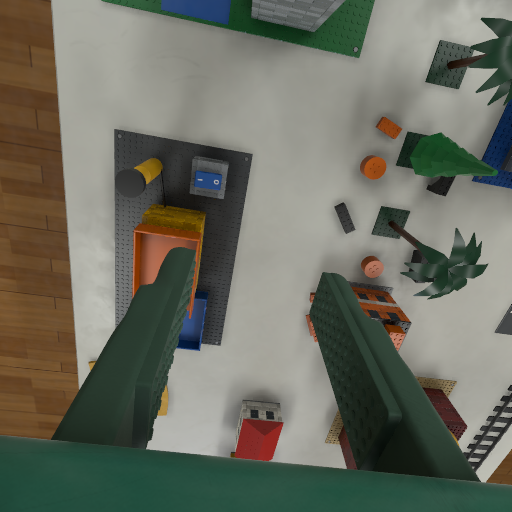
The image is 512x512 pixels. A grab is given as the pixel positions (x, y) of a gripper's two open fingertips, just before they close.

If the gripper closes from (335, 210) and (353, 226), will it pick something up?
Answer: No

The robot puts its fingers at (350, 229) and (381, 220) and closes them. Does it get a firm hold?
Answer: No

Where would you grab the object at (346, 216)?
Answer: [[332, 223], [357, 212]]

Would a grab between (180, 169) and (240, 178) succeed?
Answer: Yes

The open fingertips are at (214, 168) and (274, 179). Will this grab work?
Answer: No

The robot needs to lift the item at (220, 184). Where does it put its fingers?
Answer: [[185, 172], [234, 180]]

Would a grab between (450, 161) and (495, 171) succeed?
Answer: Yes

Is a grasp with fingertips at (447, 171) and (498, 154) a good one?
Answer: Yes

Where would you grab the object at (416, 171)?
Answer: [[461, 184], [478, 148]]

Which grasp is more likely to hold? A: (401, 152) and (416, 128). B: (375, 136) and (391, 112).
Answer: B

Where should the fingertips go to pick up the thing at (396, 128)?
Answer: [[379, 140], [394, 113]]

